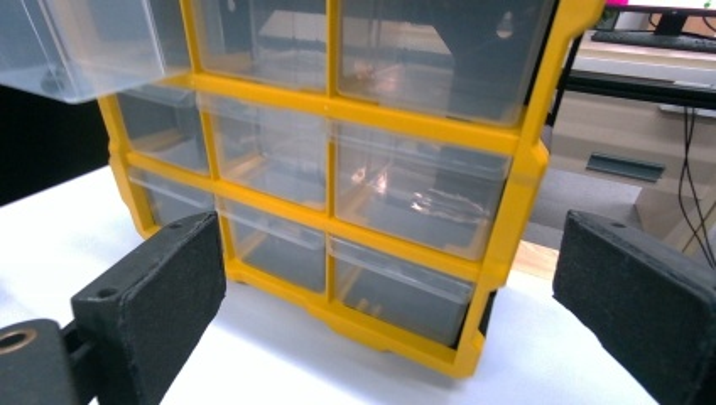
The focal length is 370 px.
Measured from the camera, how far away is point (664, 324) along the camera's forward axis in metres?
0.068

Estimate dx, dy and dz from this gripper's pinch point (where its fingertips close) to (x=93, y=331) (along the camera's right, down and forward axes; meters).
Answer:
(-0.052, 0.013, -0.053)

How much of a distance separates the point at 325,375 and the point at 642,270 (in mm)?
279

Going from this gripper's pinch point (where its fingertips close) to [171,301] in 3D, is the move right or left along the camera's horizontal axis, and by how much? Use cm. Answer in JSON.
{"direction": "left", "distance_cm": 4.6}

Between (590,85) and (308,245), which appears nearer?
(308,245)

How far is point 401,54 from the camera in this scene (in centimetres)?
21.5

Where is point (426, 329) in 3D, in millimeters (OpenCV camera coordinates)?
(59, 106, 307)

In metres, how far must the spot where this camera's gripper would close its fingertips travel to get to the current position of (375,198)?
0.154

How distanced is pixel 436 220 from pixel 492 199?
4.2 centimetres

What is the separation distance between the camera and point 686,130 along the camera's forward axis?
3.550 ft

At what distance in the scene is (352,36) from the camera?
0.723 ft

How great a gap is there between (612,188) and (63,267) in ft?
5.181

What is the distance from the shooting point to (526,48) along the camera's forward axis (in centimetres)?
18.4

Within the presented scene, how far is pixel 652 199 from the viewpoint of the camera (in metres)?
1.218

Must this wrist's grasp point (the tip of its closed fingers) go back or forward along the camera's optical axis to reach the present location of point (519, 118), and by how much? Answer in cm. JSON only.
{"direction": "forward", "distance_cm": 8.6}

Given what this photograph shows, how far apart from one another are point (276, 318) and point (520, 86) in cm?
28.7

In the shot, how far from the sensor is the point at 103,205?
50.7 cm

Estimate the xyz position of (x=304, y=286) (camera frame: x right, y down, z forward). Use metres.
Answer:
(-0.050, 0.080, 0.354)

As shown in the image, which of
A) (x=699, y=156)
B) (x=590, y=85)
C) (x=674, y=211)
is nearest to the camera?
(x=590, y=85)

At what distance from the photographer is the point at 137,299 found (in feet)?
0.203

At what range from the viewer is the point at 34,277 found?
388 mm

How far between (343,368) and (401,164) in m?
0.184

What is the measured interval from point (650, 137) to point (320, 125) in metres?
1.301

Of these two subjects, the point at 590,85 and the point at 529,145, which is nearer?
the point at 529,145

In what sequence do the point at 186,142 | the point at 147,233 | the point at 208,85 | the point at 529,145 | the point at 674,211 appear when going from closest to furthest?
the point at 529,145
the point at 208,85
the point at 186,142
the point at 147,233
the point at 674,211

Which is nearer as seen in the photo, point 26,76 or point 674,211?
point 26,76

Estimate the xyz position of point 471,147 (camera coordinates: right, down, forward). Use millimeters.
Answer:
(66, -32, 211)
